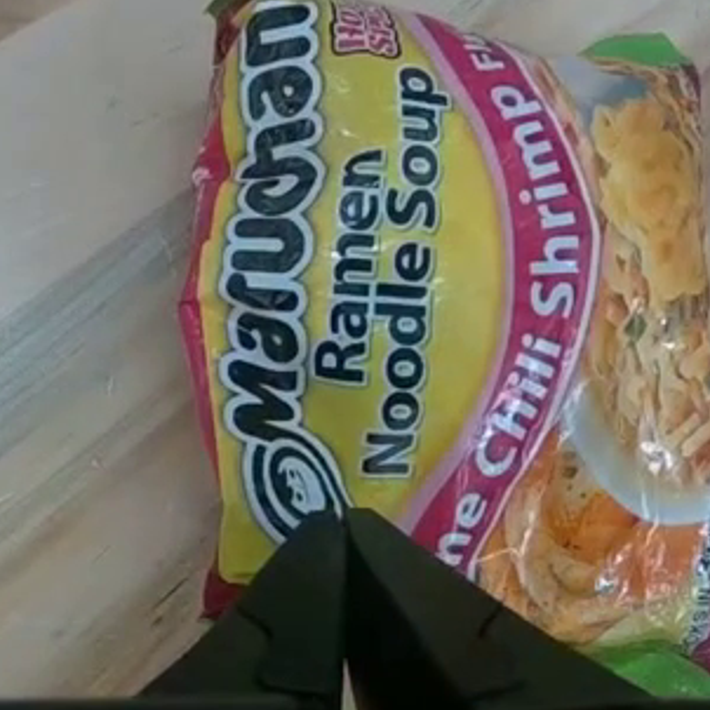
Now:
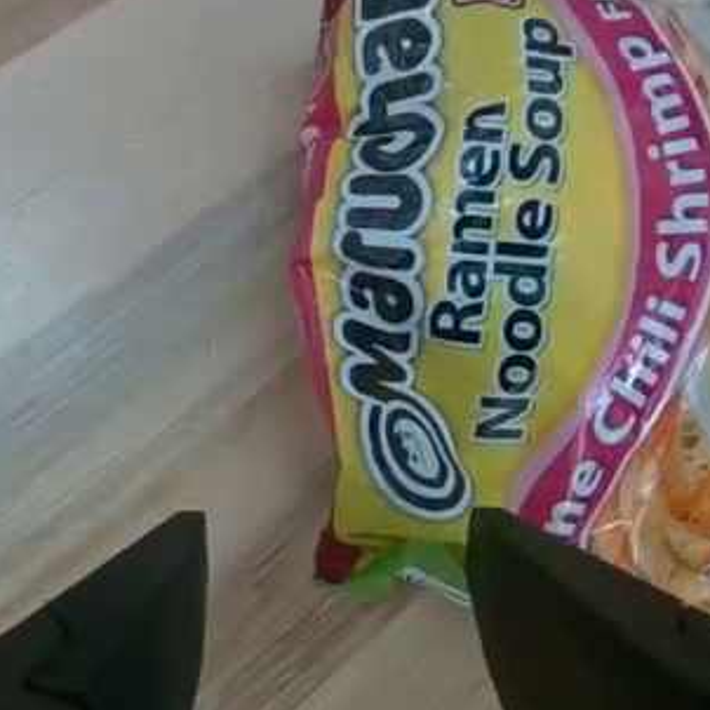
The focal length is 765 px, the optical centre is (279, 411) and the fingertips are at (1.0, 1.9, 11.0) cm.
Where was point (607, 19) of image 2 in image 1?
[481, 69]
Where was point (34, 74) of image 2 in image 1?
out of view
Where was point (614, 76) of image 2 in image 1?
[487, 124]
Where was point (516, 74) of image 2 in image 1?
[392, 121]
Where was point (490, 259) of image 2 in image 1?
[371, 300]
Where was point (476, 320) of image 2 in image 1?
[358, 360]
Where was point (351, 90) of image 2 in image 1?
[238, 134]
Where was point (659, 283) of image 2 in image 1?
[534, 321]
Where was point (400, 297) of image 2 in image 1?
[285, 337]
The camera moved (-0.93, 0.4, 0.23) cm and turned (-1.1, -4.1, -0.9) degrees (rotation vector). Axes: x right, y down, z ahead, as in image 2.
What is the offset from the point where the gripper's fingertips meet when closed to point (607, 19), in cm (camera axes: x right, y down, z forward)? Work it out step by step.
Match in image 1: (481, 69)
Lens distortion: small
Corrected for the turn = (481, 69) rotated by (1.1, 4.1, 0.9) degrees = (549, 47)
Parallax in x = 549 - 607 = -58 px
Pixels from centre = 549 - 279 = 270 px
Depth = (focal length * move right - pixels from centre * move ahead) / parallax = (765 * (-0.93) - 270 * 0.23) / (-58) = (-711.45 - 62.1) / (-58) = -773.55 / (-58) = 13.3 cm
Right of the camera = (x - centre x) * depth / focal length = (607 - 279) * 13.3 / 765 = 5.7 cm
Down from the camera = (y - centre y) * depth / focal length = (19 - 411) * 13.3 / 765 = -6.8 cm
From the fingertips = (right, down, depth) - fingertips = (5.7, -6.8, 13.3) - (1.0, 1.9, 11.0) = (4.7, -8.7, 2.3) cm
Would the fingertips close on that exact spot? no
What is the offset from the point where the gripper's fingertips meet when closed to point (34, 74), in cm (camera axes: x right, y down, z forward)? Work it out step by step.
Match in image 1: out of view, so can't triangulate
Estimated depth ~ 14.6 cm
Right of the camera = (x - centre x) * depth / focal length = (34 - 279) * 14.6 / 765 = -4.7 cm
Down from the camera = (y - centre y) * depth / focal length = (74 - 411) * 14.6 / 765 = -6.4 cm
From the fingertips = (right, down, depth) - fingertips = (-4.7, -6.4, 14.6) - (1.0, 1.9, 11.0) = (-5.7, -8.3, 3.6) cm
Would the fingertips close on that exact spot? no
